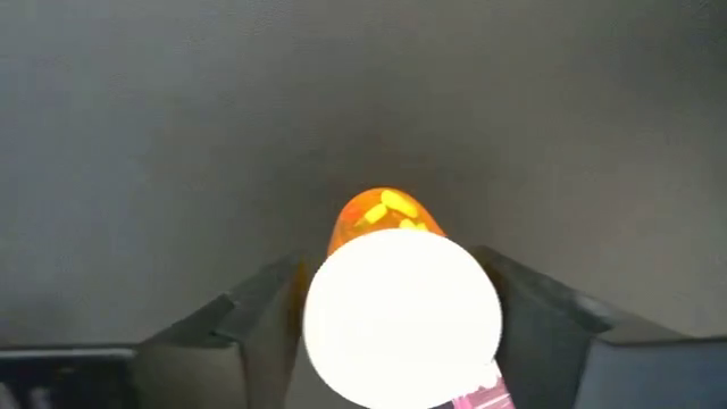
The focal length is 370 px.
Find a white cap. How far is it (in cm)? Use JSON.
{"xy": [402, 319], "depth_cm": 7.6}
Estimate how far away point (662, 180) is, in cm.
14.9
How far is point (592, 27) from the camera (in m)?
0.133
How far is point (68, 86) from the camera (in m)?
0.138
